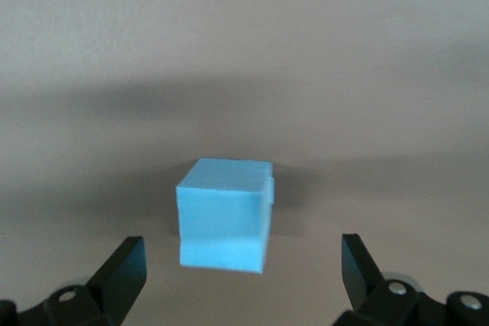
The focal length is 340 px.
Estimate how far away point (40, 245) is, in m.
0.308
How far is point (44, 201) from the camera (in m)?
0.297
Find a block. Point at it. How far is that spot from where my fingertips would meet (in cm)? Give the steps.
Where the fingertips would meet: pixel (244, 241), depth ≈ 16.4 cm
Block: pixel (223, 215), depth ≈ 21.5 cm
Forward = object depth - fingertip depth = 21.5 - 16.4 = 5.1 cm
Right of the fingertips ≈ -1.6 cm
Down from the fingertips ≈ 0.1 cm
Total distance = √(forward² + right² + down²) = √(5.1² + (-1.6)² + 0.1²) = 5.3 cm
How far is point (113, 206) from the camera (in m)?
0.291
